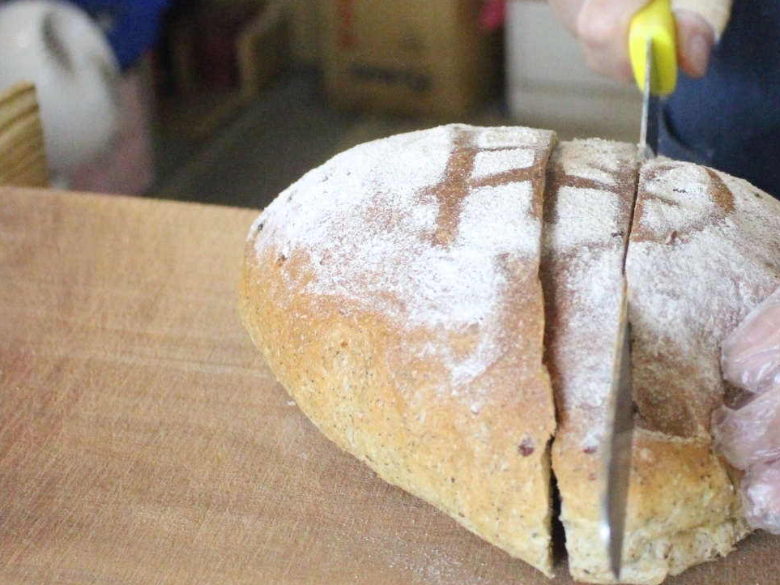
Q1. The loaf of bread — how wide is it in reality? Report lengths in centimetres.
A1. 16.5

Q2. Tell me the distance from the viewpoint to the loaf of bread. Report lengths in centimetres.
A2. 70.5

